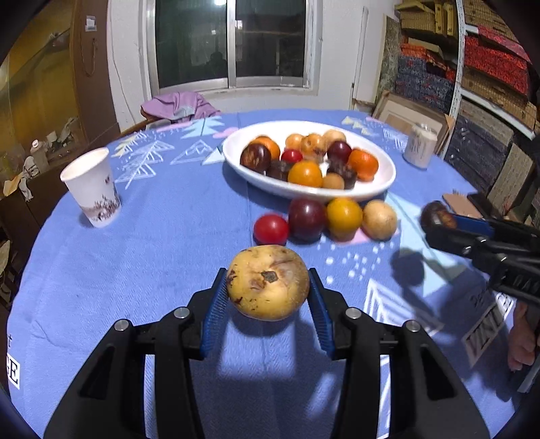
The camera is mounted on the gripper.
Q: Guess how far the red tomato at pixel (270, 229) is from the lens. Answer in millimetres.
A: 176 millimetres
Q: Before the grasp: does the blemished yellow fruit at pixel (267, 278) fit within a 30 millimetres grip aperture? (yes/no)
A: no
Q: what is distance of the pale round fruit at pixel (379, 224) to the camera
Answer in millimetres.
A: 184 millimetres
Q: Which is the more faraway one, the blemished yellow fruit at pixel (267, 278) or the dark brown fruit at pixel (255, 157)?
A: the dark brown fruit
